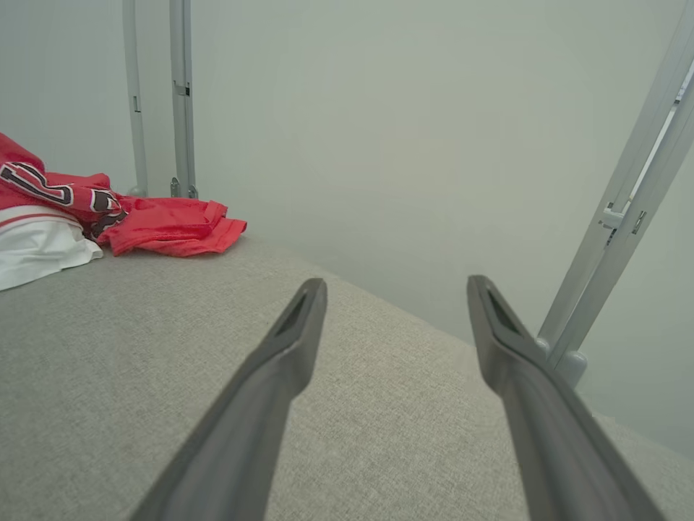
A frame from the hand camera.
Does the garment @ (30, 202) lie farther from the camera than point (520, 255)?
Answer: nope
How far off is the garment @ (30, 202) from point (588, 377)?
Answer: ~78.0 cm
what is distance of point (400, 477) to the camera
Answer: ~21.0 cm
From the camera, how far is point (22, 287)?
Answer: ~34.6 cm
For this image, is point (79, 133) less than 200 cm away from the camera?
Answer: yep
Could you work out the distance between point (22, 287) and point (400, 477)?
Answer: ~37.2 cm
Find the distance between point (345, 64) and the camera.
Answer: ~66.2 cm
